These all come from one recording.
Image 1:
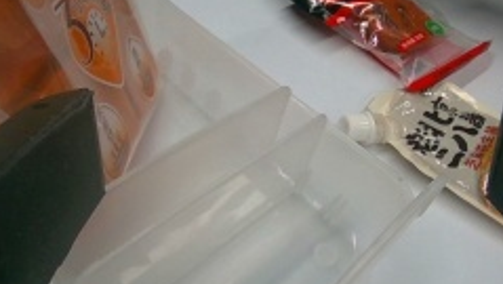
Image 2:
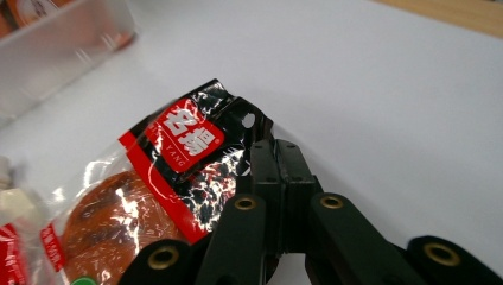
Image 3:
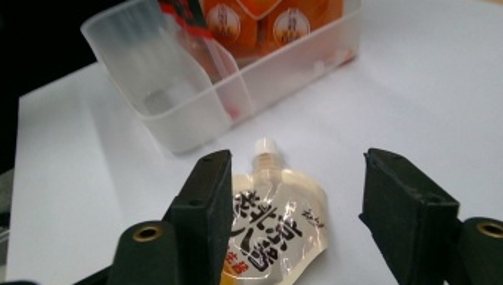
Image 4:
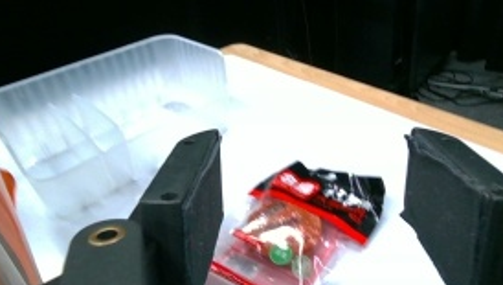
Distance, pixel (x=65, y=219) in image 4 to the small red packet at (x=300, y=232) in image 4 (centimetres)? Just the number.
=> 22.7
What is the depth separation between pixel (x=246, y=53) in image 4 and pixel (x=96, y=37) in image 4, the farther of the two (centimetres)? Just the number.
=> 49.2
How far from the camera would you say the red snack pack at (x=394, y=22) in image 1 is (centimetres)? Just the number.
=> 35.0
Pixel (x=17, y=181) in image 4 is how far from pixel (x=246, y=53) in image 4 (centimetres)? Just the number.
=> 42.5
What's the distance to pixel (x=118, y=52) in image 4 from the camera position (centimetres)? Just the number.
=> 49.6
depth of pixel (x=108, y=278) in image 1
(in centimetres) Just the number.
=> 17.3
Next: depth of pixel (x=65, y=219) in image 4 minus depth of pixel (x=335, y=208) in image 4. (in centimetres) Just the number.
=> 5.2
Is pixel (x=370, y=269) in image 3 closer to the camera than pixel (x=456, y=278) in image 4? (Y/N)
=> N
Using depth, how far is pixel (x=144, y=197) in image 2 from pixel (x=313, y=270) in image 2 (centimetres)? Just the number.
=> 8.9
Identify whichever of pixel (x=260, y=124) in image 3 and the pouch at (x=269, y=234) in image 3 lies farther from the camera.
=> pixel (x=260, y=124) in image 3
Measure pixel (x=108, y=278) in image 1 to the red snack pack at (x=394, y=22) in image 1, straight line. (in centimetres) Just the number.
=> 28.2
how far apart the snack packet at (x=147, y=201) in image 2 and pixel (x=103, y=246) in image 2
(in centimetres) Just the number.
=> 2.6
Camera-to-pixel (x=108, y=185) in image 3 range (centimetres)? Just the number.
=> 28.3
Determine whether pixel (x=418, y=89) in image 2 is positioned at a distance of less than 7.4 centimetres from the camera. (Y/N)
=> N
